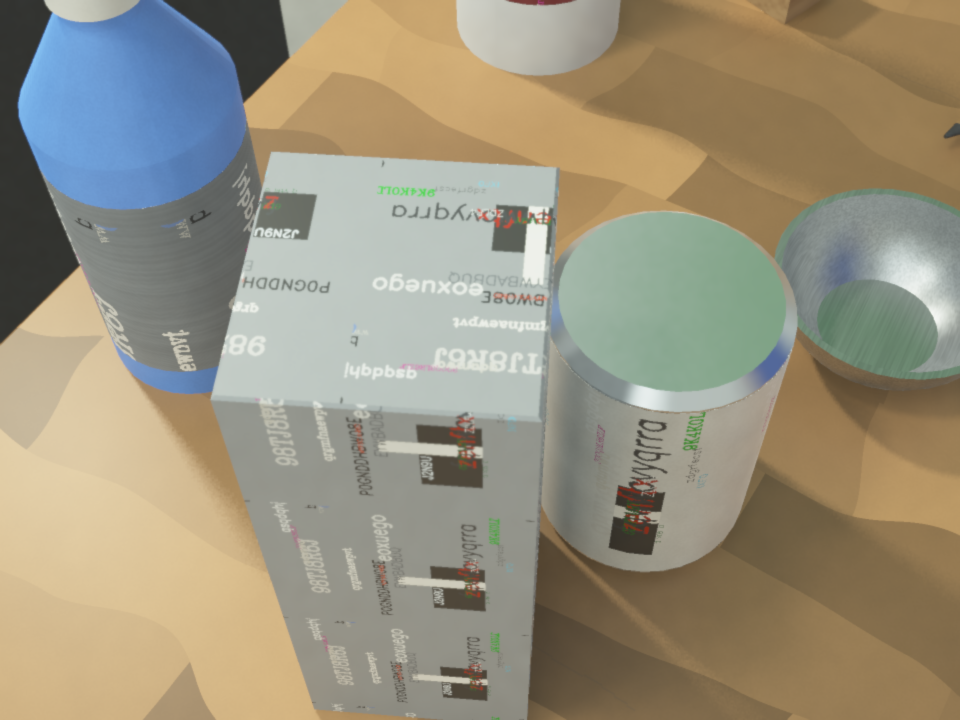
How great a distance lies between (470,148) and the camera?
56.3 cm

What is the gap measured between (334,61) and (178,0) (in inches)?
13.70

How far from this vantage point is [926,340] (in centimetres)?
49.7

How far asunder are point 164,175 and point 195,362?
0.097m

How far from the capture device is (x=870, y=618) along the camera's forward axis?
437mm

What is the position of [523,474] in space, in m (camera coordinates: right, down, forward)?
(0.010, 0.025, 0.283)

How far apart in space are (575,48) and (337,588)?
0.322m

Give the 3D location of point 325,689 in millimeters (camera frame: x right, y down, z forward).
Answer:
(-48, 103, 404)

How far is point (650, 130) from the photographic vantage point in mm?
568

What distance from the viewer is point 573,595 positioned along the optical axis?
443 millimetres

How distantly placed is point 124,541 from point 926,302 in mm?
316

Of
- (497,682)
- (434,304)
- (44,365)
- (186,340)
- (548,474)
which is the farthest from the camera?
(44,365)

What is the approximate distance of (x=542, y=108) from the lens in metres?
0.577

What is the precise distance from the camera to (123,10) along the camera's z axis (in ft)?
1.215

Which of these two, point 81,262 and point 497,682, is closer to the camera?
point 497,682

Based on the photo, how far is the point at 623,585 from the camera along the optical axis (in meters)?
0.445

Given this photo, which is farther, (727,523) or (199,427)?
(199,427)
